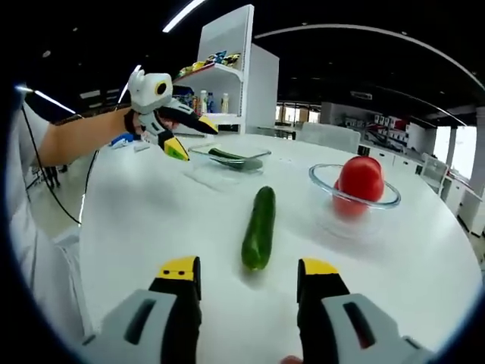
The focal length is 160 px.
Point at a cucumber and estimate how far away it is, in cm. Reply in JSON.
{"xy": [258, 238], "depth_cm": 15.3}
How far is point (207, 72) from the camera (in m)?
0.958
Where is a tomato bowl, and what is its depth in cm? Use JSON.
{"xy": [351, 216], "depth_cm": 23.4}
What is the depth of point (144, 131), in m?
0.230
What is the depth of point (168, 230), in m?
0.187
